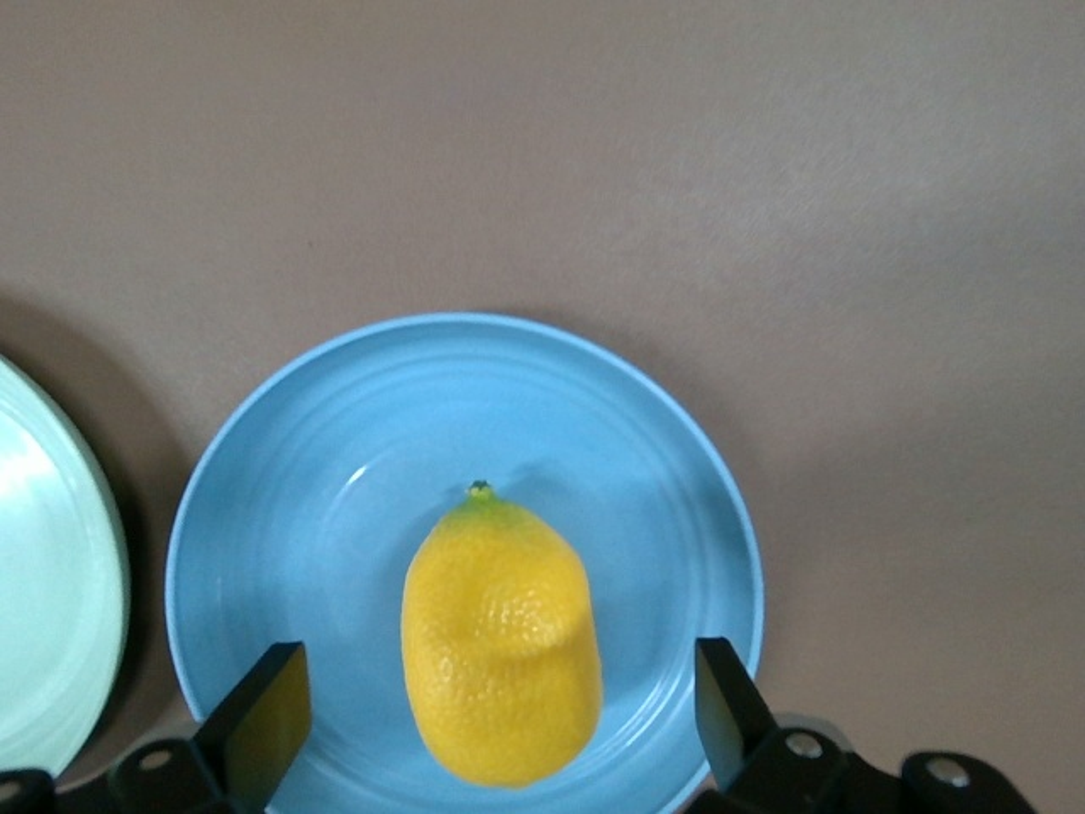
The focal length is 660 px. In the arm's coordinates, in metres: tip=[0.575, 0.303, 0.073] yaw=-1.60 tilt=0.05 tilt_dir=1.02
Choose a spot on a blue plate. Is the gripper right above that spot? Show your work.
Blue plate: at (329, 475)
Where the gripper would land: (507, 627)
Gap right in the image ≈ -0.064 m
Gap up in the image ≈ 0.032 m
Image right, in the arm's axes = (cos(yaw), sin(yaw)) = (cos(-1.60), sin(-1.60)) = (-0.029, -1.000)
Image up, in the arm's axes = (-sin(yaw), cos(yaw)) = (1.000, -0.029)
Move = gap right · image right + gap up · image up = -0.064 · (-0.029, -1.000) + 0.032 · (1.000, -0.029) = (0.034, 0.063) m
Target = tip + move = (0.575, 0.303) + (0.034, 0.063) = (0.609, 0.366) m
Distance to move = √(0.034² + 0.063²) = 0.072 m
Lined up (within 0.02 m)? 0.072 ≥ 0.02, so no
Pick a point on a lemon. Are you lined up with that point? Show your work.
Lemon: at (502, 670)
Where the gripper would land: (507, 627)
Gap right in the image ≈ -0.002 m
Gap up in the image ≈ -0.011 m
Image right, in the arm's axes = (cos(yaw), sin(yaw)) = (cos(-1.60), sin(-1.60)) = (-0.029, -1.000)
Image up, in the arm's axes = (-sin(yaw), cos(yaw)) = (1.000, -0.029)
Move = gap right · image right + gap up · image up = -0.002 · (-0.029, -1.000) + (-0.011) · (1.000, -0.029) = (-0.011, 0.002) m
Target = tip + move = (0.575, 0.303) + (-0.011, 0.002) = (0.564, 0.305) m
Distance to move = √((-0.011)² + 0.002²) = 0.011 m
Lined up (within 0.02 m)? 0.011 < 0.02, so yes
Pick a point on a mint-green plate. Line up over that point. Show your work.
Mint-green plate: at (61, 538)
Where the gripper would land: (507, 627)
Gap right in the image ≈ -0.153 m
Gap up in the image ≈ 0.014 m
Image right, in the arm's axes = (cos(yaw), sin(yaw)) = (cos(-1.60), sin(-1.60)) = (-0.029, -1.000)
Image up, in the arm's axes = (-sin(yaw), cos(yaw)) = (1.000, -0.029)
Move = gap right · image right + gap up · image up = -0.153 · (-0.029, -1.000) + 0.014 · (1.000, -0.029) = (0.018, 0.153) m
Target = tip + move = (0.575, 0.303) + (0.018, 0.153) = (0.593, 0.456) m
Distance to move = √(0.018² + 0.153²) = 0.154 m
Lined up already (within 0.02 m)? 0.154 ≥ 0.02, so no
